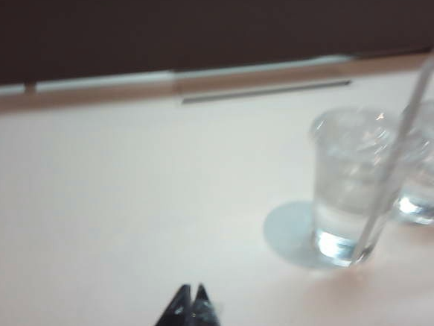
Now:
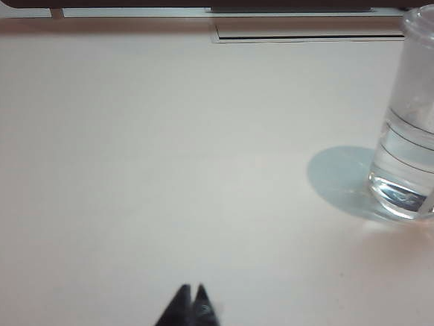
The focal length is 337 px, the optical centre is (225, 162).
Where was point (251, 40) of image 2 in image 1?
[212, 101]
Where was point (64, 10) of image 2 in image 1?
[38, 85]
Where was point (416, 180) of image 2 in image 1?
[343, 236]
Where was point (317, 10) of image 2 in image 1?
[268, 64]
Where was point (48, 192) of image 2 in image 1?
[46, 277]
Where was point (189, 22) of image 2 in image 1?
[155, 86]
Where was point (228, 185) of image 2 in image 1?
[198, 251]
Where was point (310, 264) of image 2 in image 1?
[267, 316]
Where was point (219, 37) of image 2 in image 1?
[183, 99]
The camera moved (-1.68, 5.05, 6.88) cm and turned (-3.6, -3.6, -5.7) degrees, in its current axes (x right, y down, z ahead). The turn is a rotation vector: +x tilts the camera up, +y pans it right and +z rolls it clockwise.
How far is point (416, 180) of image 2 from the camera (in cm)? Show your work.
In image 1: (343, 236)
Lens distortion: small
Without the rotation = (343, 236) rotated by (3.6, 3.6, 5.7) degrees = (359, 228)
Parallax in x = 359 - 416 = -57 px
Pixels from centre = 359 - 225 = 134 px
Depth = (focal length * move right - pixels from centre * move ahead) / parallax = (337 * (-1.68) - 134 * 6.88) / (-57) = (-566.16 - 921.92) / (-57) = -1488.08 / (-57) = 26.1 cm
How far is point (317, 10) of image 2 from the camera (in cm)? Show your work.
In image 1: (268, 64)
Lens distortion: small
Without the rotation = (268, 64) rotated by (3.6, 3.6, 5.7) degrees = (302, 45)
Parallax in y = 45 - 10 = 35 px
Pixels from centre = 45 - 162 = -117 px
Depth = (focal length * move down - pixels from centre * move ahead) / parallax = (337 * 5.05 - (-117) * 6.88) / 35 = (1701.85 - (-804.96)) / 35 = 2506.81 / 35 = 71.6 cm
